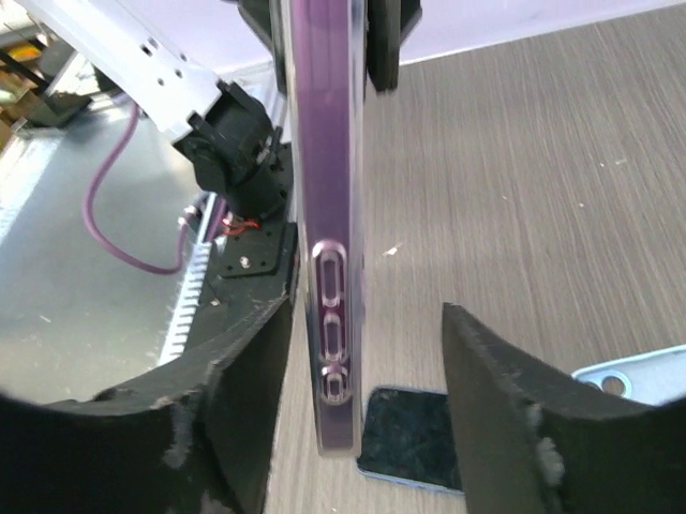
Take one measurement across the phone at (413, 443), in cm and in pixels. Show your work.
Real size ≈ 7.0 cm
Edges: (408, 484), (421, 391)
Size in the image = √((421 - 408)² + (484 - 391)²) = 94 px
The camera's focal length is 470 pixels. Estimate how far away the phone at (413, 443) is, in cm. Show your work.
Distance from the camera = focal length · real size / size in the image = 470 · 7.0 / 94 = 35.0 cm
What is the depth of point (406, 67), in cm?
64.0
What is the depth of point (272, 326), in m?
0.123
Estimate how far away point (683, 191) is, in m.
0.423
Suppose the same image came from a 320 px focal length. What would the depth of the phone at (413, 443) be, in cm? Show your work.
Distance from the camera = focal length · real size / size in the image = 320 · 7.0 / 94 = 23.8 cm
